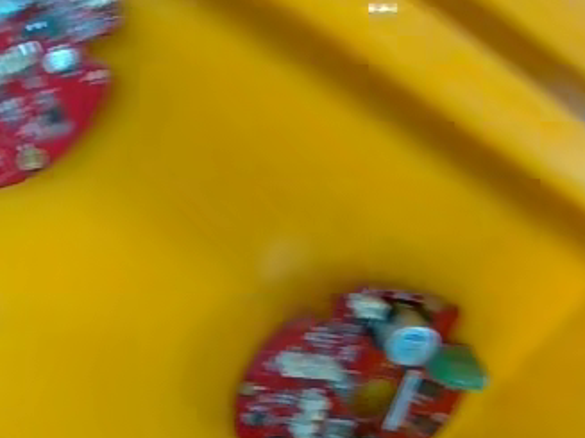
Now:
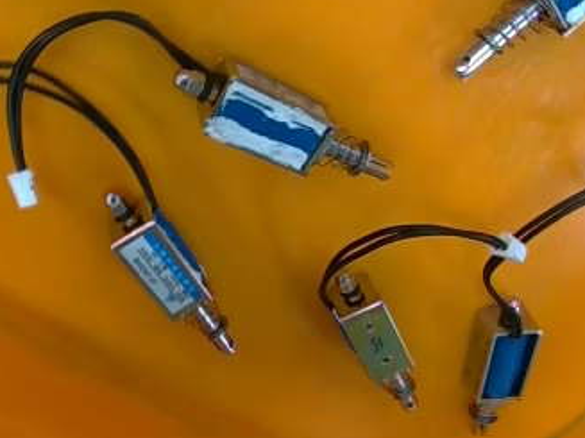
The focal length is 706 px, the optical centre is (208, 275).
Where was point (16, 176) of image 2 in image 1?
out of view
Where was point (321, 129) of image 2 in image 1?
out of view
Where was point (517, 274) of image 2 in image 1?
out of view
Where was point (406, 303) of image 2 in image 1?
out of view
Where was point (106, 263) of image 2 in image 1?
out of view
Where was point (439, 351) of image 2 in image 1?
out of view
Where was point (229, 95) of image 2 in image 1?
out of view
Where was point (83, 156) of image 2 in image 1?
out of view
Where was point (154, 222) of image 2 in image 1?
out of view
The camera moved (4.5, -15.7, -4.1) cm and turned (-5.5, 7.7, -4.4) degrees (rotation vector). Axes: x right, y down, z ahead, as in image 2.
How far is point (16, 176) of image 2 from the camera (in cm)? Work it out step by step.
In image 1: out of view, so can't triangulate
Estimated depth ≈ 15.8 cm
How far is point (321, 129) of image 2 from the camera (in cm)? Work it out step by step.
In image 1: out of view, so can't triangulate
Estimated depth ≈ 16.7 cm
